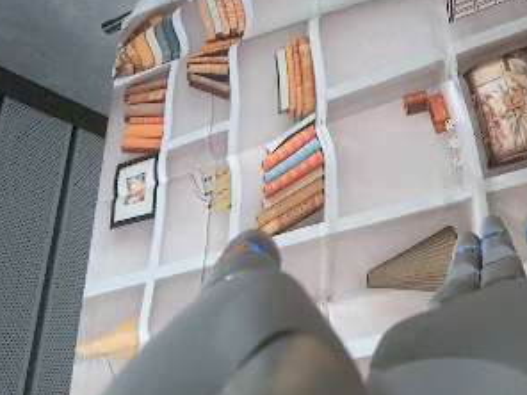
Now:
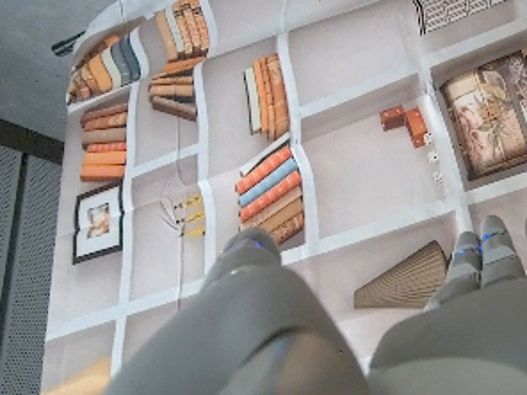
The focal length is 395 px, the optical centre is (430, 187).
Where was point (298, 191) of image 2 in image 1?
[320, 170]
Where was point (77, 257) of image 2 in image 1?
[114, 222]
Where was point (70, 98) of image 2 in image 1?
[116, 73]
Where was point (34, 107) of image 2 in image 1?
[84, 82]
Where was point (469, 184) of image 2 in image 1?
[488, 171]
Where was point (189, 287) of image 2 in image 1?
[213, 256]
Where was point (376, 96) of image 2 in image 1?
[402, 81]
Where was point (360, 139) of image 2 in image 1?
[383, 122]
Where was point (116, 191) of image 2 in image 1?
[152, 162]
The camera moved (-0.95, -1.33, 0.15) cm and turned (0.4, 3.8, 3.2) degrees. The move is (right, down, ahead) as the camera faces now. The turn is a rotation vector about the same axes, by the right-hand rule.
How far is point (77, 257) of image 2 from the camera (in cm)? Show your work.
In image 1: (114, 222)
Lens distortion: small, but non-square pixels can throw off triangulation
Depth ≈ 60.3 cm
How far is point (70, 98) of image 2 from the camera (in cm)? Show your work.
In image 1: (116, 73)
Lens distortion: small, but non-square pixels can throw off triangulation
Depth ≈ 72.3 cm
